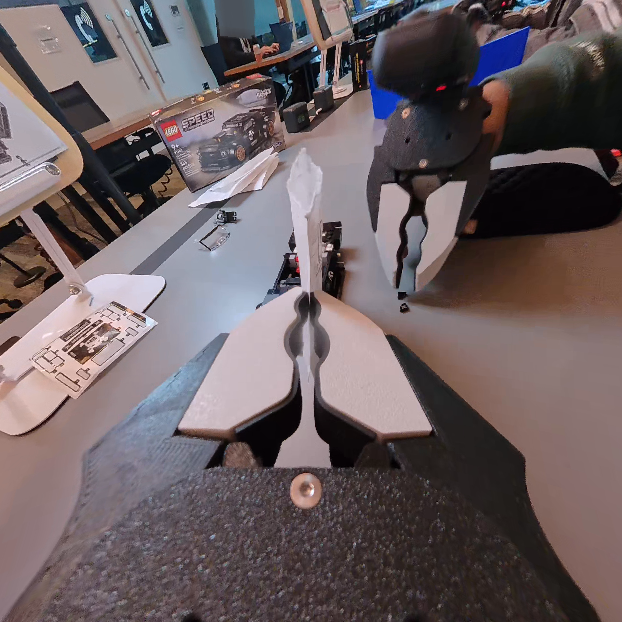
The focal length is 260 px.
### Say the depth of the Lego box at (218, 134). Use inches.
22 in

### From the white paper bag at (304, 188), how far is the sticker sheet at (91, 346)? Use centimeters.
32 cm

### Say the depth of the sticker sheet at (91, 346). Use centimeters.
30 cm

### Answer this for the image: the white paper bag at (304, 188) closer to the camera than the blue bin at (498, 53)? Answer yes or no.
yes

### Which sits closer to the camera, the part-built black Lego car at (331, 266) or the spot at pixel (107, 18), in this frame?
the part-built black Lego car at (331, 266)

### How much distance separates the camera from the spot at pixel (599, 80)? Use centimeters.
21 cm

